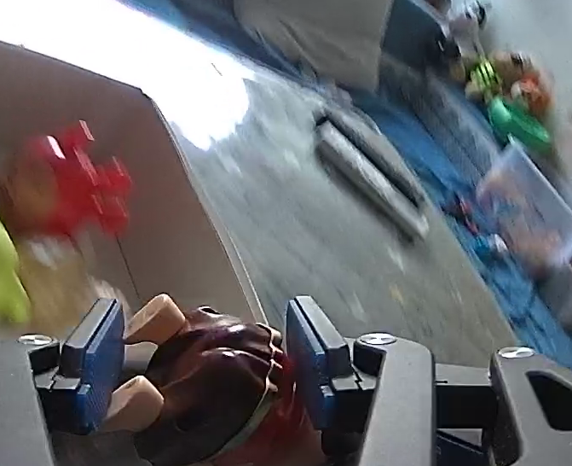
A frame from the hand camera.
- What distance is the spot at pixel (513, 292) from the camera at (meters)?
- 1.757 meters
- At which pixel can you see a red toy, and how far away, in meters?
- (79, 181), 0.284 meters
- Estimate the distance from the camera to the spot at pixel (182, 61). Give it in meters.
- 0.608 meters
